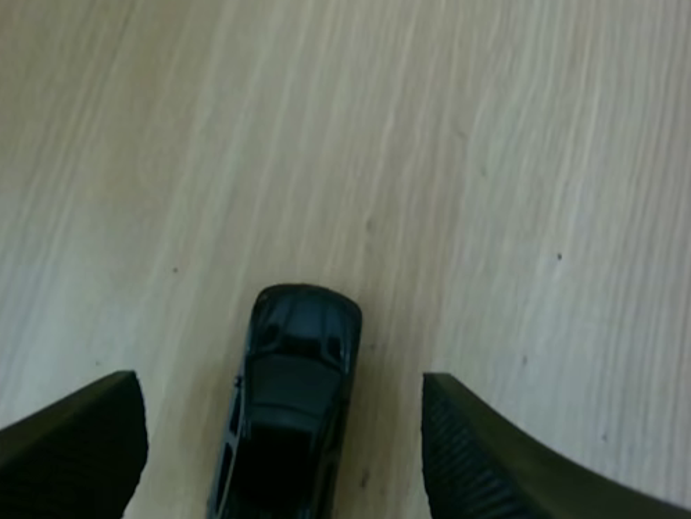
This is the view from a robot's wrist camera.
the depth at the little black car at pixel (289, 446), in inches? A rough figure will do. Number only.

5

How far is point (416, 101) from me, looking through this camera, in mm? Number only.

155

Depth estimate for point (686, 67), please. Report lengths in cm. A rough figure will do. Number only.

16

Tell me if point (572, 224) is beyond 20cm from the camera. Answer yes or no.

No

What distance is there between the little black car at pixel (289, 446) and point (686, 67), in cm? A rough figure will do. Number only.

16

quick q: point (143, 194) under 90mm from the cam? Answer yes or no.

No

